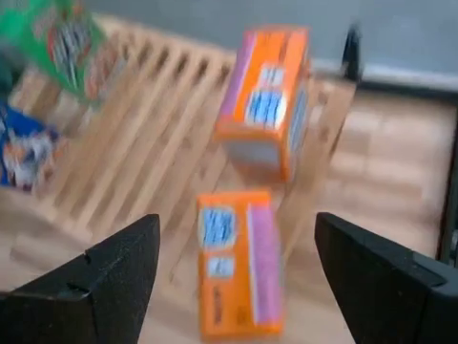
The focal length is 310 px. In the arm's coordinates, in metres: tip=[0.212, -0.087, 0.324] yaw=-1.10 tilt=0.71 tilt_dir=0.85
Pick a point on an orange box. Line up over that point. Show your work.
Orange box: pixel (239, 261)
Going straight down, the gripper lands at: (264, 237)
Error right in the image ≈ -0.014 m
Error up in the image ≈ -0.012 m
Image right, in the arm's axes = (cos(yaw), sin(yaw)) = (cos(-1.10), sin(-1.10)) = (0.454, -0.891)
Image up, in the arm's axes = (-sin(yaw), cos(yaw)) = (0.891, 0.454)
Move = error right × image right + error up × image up = -0.014 × (0.454, -0.891) + (-0.012) × (0.891, 0.454) = (-0.017, 0.007) m
Target = tip + move = (0.212, -0.087) + (-0.017, 0.007) = (0.195, -0.080) m
Distance to move = √((-0.017)² + 0.007²) = 0.018 m
Already lined up (within 0.02 m)? 0.018 < 0.02, so yes
